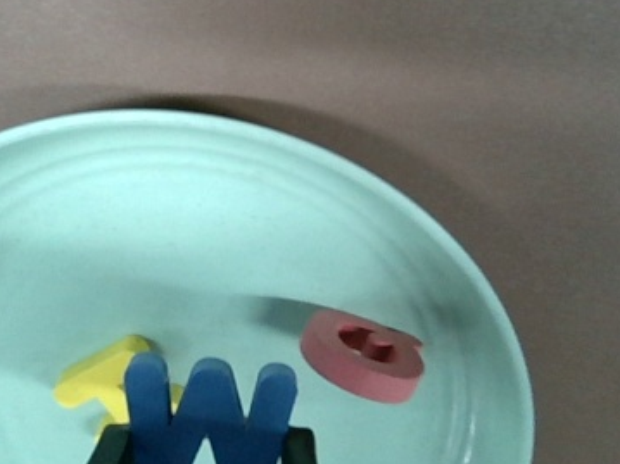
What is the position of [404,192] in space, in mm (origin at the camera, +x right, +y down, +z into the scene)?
(25, -11, 182)

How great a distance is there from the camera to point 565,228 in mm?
188

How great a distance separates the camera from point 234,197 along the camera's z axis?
17.6cm

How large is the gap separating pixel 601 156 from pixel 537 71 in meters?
0.03

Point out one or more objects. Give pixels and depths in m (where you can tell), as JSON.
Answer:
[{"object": "yellow letter", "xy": [101, 375], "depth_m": 0.190}, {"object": "red ring-shaped letter", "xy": [363, 352]}]

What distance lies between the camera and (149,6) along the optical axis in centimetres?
16.1

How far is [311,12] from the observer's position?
6.42 inches

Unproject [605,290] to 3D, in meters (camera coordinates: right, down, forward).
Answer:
(0.083, 0.017, 0.196)

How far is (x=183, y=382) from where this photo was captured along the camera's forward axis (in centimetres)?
20.2

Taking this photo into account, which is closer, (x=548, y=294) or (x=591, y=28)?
(x=591, y=28)

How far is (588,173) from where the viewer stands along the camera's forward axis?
0.18 m

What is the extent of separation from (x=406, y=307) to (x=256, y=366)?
0.05 m

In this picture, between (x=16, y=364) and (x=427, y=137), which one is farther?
(x=16, y=364)

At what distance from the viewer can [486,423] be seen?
192 mm

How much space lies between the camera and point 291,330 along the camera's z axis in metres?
0.19

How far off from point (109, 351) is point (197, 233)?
46mm

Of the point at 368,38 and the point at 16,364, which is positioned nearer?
the point at 368,38

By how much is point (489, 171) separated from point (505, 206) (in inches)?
0.44
